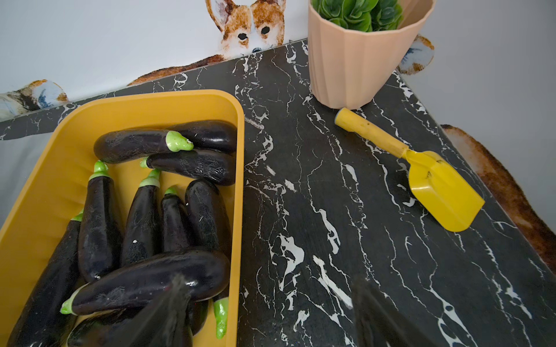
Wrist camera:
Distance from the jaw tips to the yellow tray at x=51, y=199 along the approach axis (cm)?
It's 13.7 centimeters.
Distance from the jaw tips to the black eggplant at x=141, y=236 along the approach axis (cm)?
It's 10.2 centimeters.
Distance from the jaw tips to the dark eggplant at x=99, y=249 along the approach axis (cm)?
It's 9.5 centimeters.
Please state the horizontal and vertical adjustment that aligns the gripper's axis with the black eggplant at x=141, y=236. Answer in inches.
Move 5.7 inches to the left and 2.6 inches down.
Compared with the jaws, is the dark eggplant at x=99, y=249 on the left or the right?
From what I can see, left.
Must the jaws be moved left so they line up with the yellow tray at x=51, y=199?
yes
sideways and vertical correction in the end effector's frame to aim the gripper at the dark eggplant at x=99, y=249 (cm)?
In the end effector's frame, pointing the fingers straight at the dark eggplant at x=99, y=249 calls for a shift of 19.2 centimeters to the left and 7.8 centimeters down.
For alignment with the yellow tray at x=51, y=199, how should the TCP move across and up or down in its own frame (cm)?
To center the yellow tray at x=51, y=199 on the tool axis, the gripper moves 27.2 centimeters to the left and 4.3 centimeters down.
